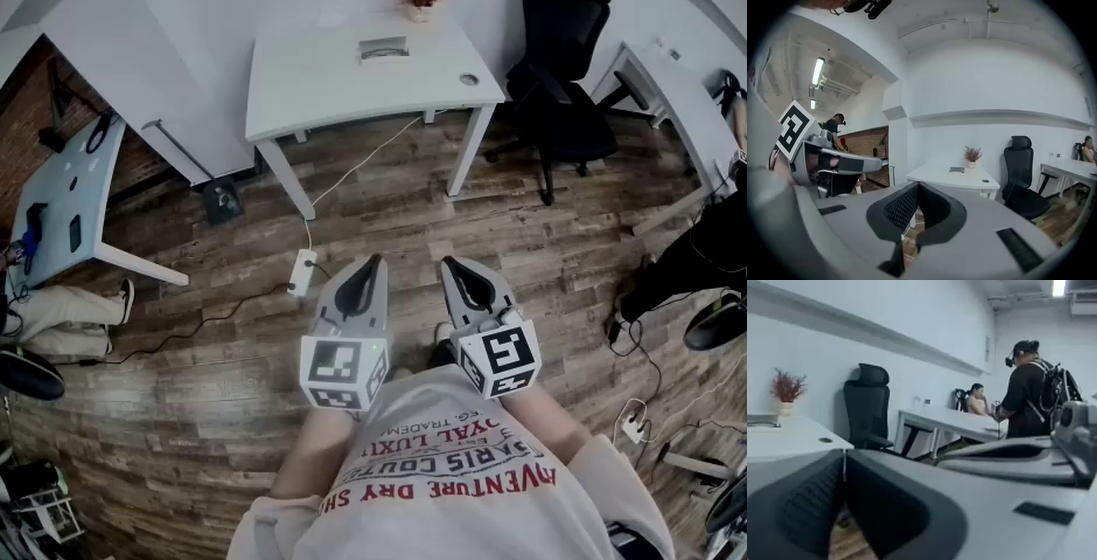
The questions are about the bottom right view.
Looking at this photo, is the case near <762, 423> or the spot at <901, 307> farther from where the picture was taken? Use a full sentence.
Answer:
Of the case near <762, 423> and the spot at <901, 307>, the camera is farther from the spot at <901, 307>.
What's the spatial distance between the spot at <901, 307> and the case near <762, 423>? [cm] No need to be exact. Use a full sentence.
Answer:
The spot at <901, 307> and the case near <762, 423> are 140 centimeters apart.
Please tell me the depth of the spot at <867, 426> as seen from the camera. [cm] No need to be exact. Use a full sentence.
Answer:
The spot at <867, 426> appears at a camera distance of 146 centimeters.
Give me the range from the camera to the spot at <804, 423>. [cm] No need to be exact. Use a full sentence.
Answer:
The camera sees the spot at <804, 423> at a depth of 90 centimeters.
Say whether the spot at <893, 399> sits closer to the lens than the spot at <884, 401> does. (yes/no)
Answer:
No
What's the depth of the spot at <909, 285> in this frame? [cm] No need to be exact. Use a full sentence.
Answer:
The distance between the lens and the spot at <909, 285> is 148 centimeters.
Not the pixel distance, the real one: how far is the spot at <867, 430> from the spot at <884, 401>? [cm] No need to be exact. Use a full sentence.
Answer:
The straight-line distance between the spot at <867, 430> and the spot at <884, 401> is 29 centimeters.
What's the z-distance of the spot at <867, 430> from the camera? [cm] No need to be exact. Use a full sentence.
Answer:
Measured from the camera, the spot at <867, 430> is 147 centimeters away.
